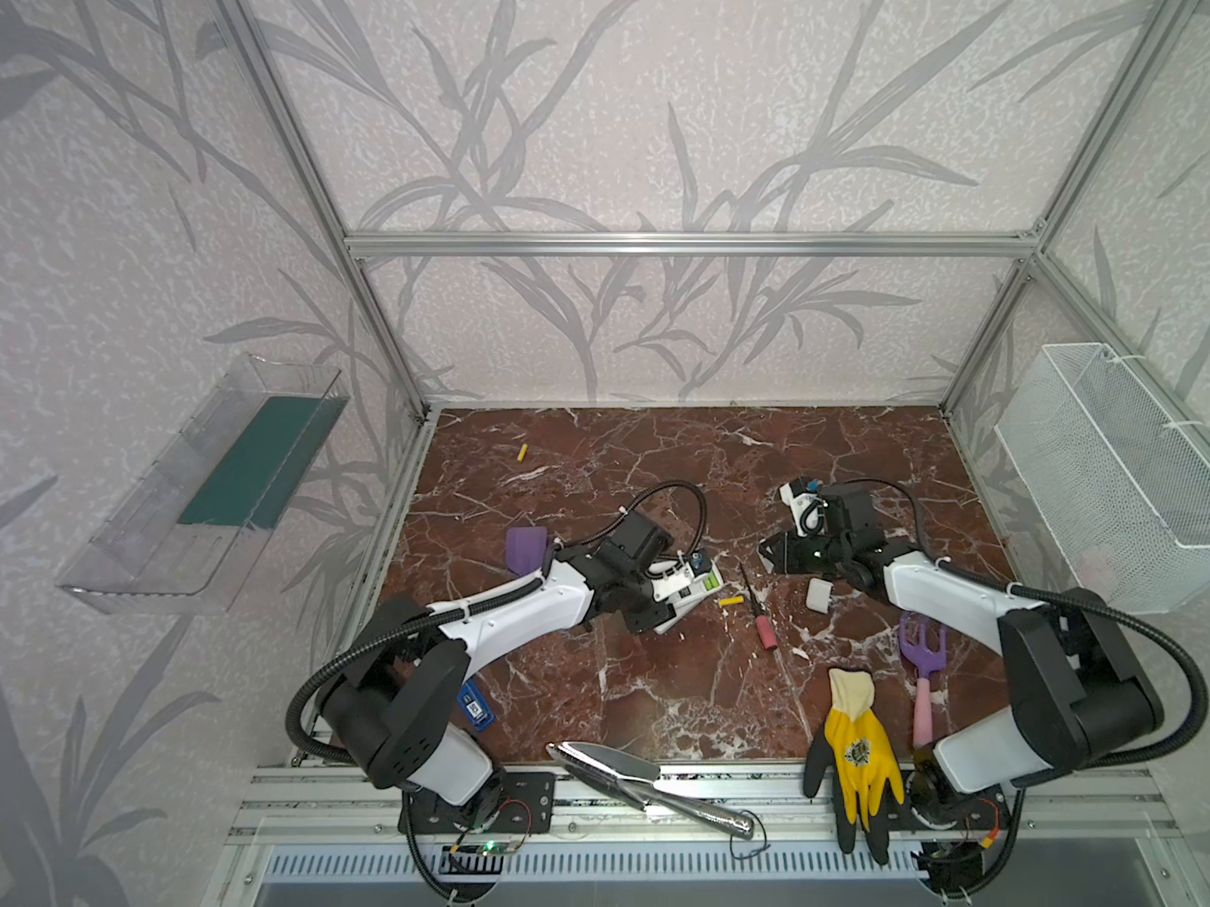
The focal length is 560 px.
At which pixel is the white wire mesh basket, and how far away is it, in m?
(1134, 512), 0.652 m
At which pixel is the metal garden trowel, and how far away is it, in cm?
(637, 781), 78.3 cm
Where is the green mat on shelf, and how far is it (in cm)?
(271, 460), 66.4 cm
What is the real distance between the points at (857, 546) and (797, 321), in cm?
55.9
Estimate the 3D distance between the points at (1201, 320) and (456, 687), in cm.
96.4
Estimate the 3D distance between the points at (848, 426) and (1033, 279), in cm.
42.1
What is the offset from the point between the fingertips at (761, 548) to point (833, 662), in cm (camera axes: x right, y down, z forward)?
10.7, 17.5, -4.0
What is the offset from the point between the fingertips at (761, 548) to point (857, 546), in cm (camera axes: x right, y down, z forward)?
9.2, -3.6, -19.3
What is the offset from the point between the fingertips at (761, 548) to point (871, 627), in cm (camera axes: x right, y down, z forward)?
18.4, 13.2, -0.1
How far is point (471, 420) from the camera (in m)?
1.234
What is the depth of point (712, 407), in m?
1.262
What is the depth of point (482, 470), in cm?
114.3
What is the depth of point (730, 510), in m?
1.073
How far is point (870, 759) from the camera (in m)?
0.749
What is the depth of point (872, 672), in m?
0.870
